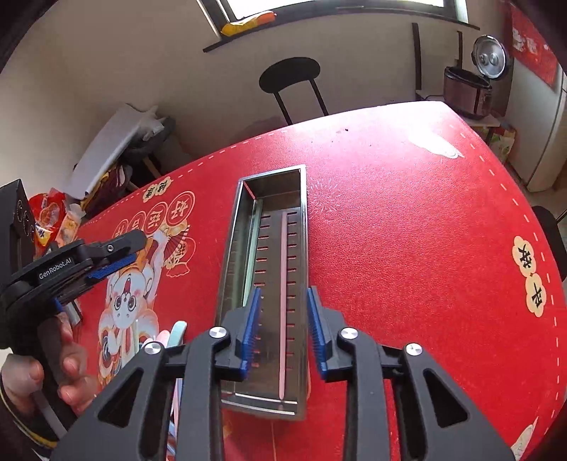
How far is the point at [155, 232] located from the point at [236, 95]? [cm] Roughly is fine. 90
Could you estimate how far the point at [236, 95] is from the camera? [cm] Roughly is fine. 93
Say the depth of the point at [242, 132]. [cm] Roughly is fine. 112
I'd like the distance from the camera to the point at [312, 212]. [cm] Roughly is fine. 29
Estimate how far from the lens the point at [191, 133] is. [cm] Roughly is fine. 107
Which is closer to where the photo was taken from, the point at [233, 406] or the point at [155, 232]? point at [233, 406]
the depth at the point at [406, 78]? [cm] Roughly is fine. 83
